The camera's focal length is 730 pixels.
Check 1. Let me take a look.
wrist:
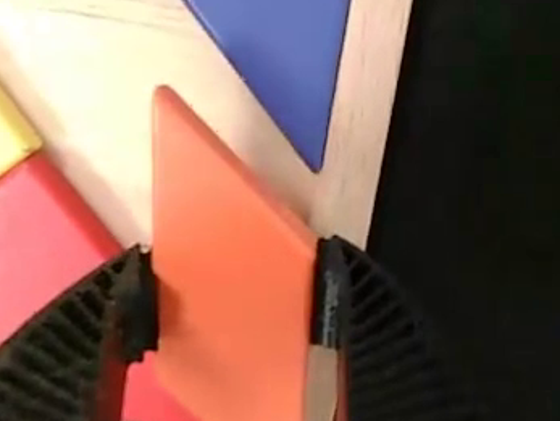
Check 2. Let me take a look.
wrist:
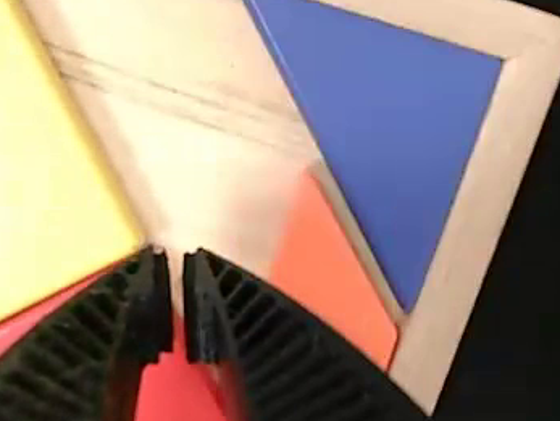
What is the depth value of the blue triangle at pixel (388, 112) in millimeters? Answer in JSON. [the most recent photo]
{"answer_mm": 130}
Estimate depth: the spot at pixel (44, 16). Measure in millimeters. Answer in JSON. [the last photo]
{"answer_mm": 128}
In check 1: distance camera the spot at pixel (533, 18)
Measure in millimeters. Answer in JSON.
{"answer_mm": 130}
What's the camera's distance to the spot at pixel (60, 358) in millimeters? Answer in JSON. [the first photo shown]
{"answer_mm": 98}
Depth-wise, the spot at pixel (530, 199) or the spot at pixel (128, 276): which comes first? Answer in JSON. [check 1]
{"answer": "spot at pixel (128, 276)"}
